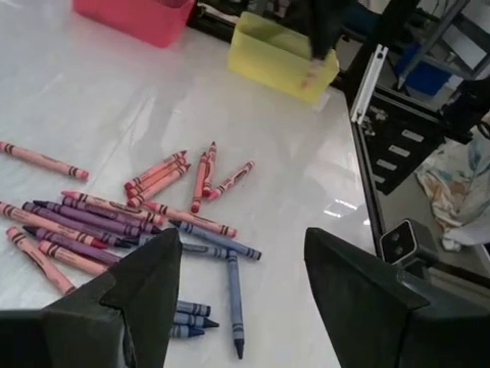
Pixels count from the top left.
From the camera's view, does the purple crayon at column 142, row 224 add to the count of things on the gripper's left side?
yes
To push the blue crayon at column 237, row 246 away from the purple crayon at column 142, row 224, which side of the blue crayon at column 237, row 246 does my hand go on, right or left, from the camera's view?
left
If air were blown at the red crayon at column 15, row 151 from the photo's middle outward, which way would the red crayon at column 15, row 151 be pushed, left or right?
left
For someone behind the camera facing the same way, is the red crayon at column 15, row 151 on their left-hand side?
yes
